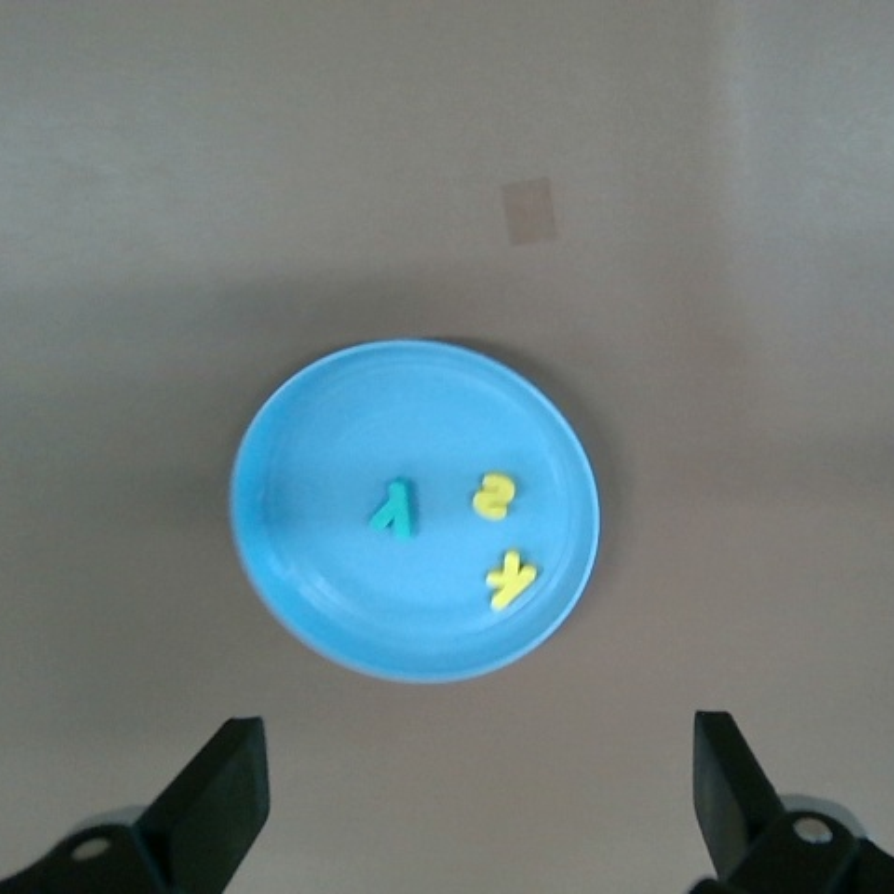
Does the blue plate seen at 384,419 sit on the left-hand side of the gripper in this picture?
yep
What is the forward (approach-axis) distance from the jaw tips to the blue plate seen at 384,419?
0.231 m
